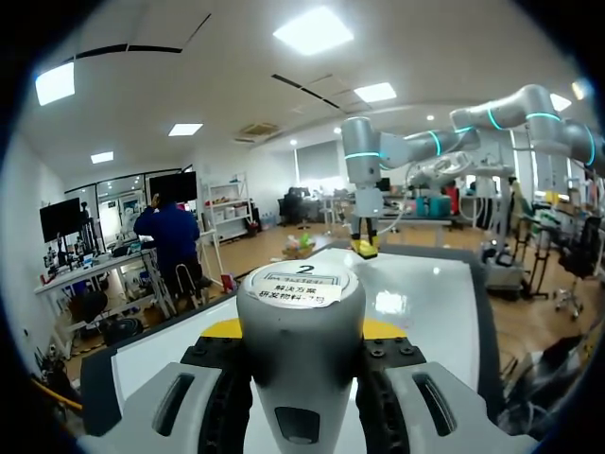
Would you say the probe at (300, 327) is behind the spot at (319, 221), depth-wise, from the camera's view?
No
What's the depth to the spot at (163, 231)?
1.28 m
quick q: the spot at (339, 306) farther from cam than the spot at (365, 193)?
No
how much behind the spot at (216, 118) is the spot at (292, 183)
3.28 m
Give me the depth of the spot at (320, 191).
5.80 m
The probe at (300, 327) is how far from the spot at (320, 191)?
5.89 m
What distance separates the spot at (339, 306) from the spot at (365, 193)?
0.50 m
